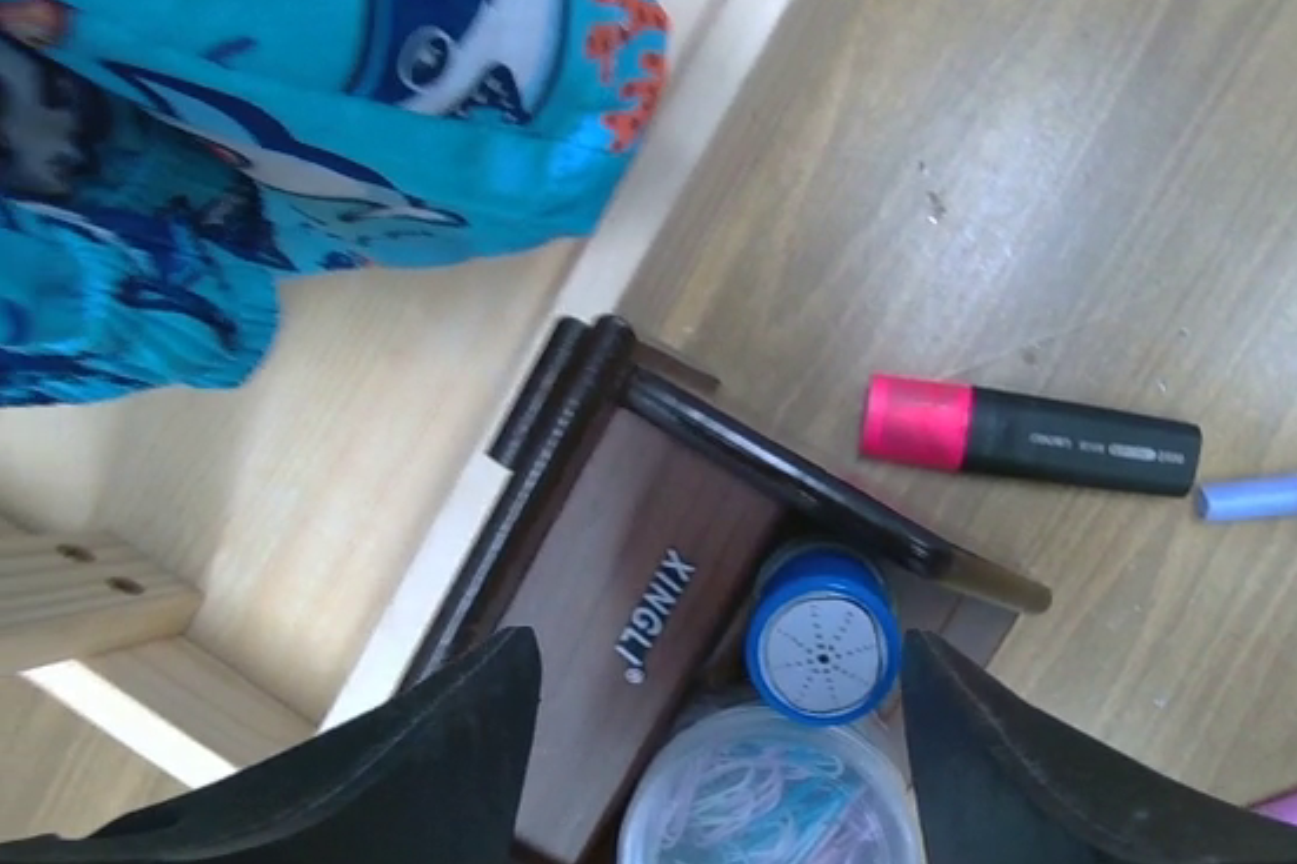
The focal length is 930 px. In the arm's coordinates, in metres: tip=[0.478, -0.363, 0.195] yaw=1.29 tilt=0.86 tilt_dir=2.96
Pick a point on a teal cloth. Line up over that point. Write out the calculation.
Teal cloth: at (224, 125)
Going straight down, the gripper lands at: (732, 634)
Offset right in the image: about -0.075 m
Offset up in the image: about 0.082 m
Image right, in the arm's axes = (cos(yaw), sin(yaw)) = (cos(1.29), sin(1.29)) = (0.277, 0.961)
Image up, in the arm's axes = (-sin(yaw), cos(yaw)) = (-0.961, 0.277)
Move = offset right * image right + offset up * image up = -0.075 * (0.277, 0.961) + 0.082 * (-0.961, 0.277) = (-0.100, -0.049) m
New position = tip + move = (0.478, -0.363) + (-0.100, -0.049) = (0.378, -0.412) m
Length of the move = sqrt((-0.100)^2 + (-0.049)^2) = 0.111 m
Lined up already (within 0.02 m)? 0.111 >= 0.02, so no
